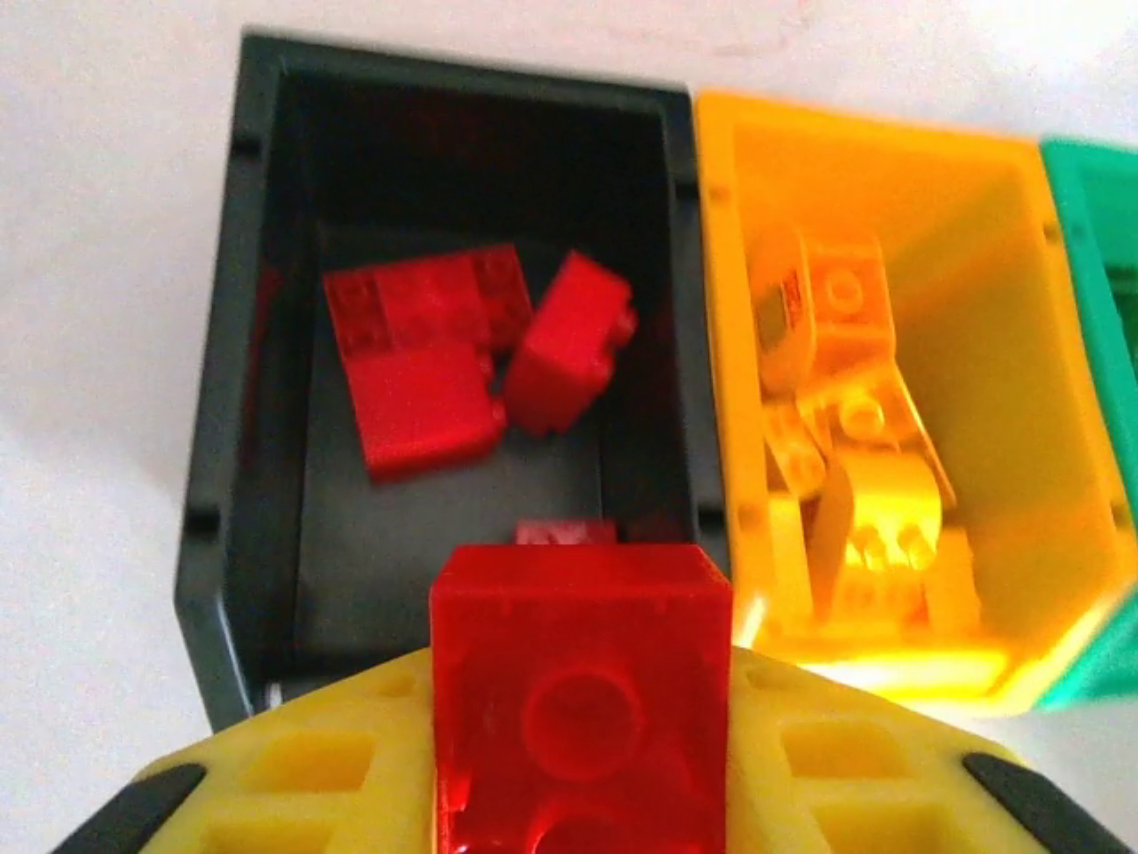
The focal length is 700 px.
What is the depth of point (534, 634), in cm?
6.9
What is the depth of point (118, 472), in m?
0.213
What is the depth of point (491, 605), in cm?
6.8
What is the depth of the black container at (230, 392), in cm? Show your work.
Real span ≈ 11.9 cm
Edge pixels: (201, 377), (717, 440)
Span in pixels = sqrt((717 - 201)^2 + (440 - 377)^2) = 520 px
Distance from the camera = focal length * real span / span in pixels = 700 * 11.9 / 520 = 16.0 cm
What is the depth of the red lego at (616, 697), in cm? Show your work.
Real span ≈ 2.9 cm
Edge pixels: (434, 697), (726, 697)
Span in pixels = 726 - 434 = 292 px
Distance from the camera = focal length * real span / span in pixels = 700 * 2.9 / 292 = 7.0 cm
